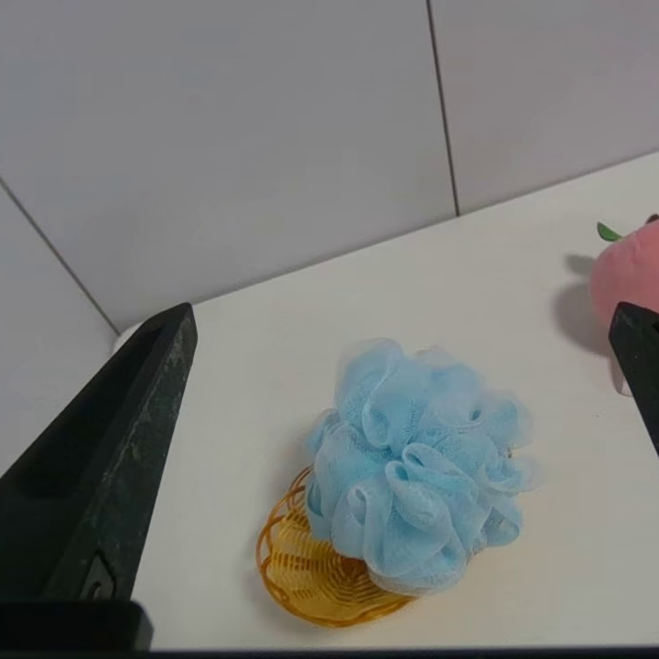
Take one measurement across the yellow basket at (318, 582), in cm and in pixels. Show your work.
True size ~ 9.2 cm
Opposite edges: (272, 509), (363, 622)
Size in pixels = sqrt((363 - 272)**2 + (622 - 509)**2) = 145 px
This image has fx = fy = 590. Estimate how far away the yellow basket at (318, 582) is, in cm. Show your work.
Distance = focal length * true size / size in pixels = 590 * 9.2 / 145 = 37.4 cm
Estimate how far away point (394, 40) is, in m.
0.50
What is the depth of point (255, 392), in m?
0.55
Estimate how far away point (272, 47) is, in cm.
48.2
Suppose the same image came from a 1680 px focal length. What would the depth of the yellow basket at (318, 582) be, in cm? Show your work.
Distance = focal length * true size / size in pixels = 1680 * 9.2 / 145 = 106.6 cm
